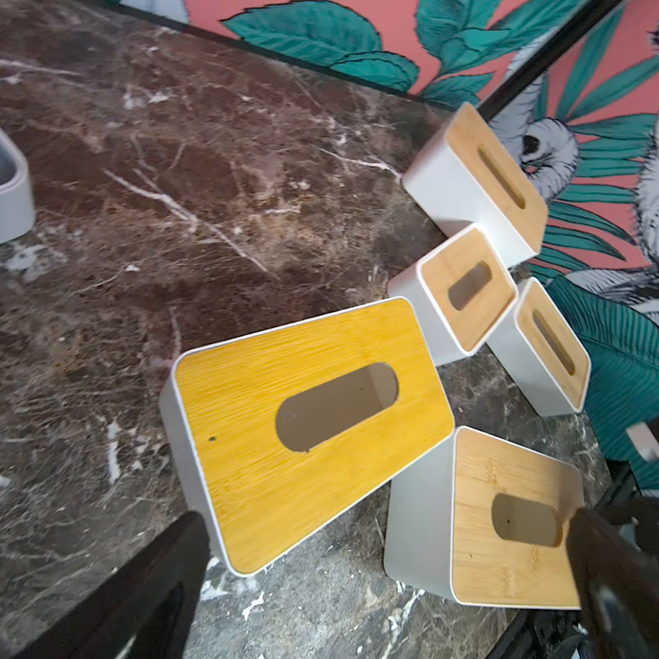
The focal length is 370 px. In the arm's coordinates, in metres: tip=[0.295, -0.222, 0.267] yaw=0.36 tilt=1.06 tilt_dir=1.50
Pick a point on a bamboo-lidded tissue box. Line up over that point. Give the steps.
Bamboo-lidded tissue box: pixel (303, 408)
Going straight down, the gripper lands at: (222, 519)
Gap right in the picture ≈ 0.041 m
Gap up in the picture ≈ 0.063 m
Picture right, in the arm's axes = (cos(yaw), sin(yaw)) = (cos(0.36), sin(0.36)) = (0.936, 0.352)
Picture up, in the arm's axes = (-sin(yaw), cos(yaw)) = (-0.352, 0.936)
Move = gap right · picture right + gap up · picture up = 0.041 · (0.936, 0.352) + 0.063 · (-0.352, 0.936) = (0.016, 0.073) m
Target = tip + move = (0.295, -0.222) + (0.016, 0.073) = (0.311, -0.149) m
Distance to move = √(0.016² + 0.073²) = 0.075 m
Already lined up (within 0.02 m)? 0.075 ≥ 0.02, so no
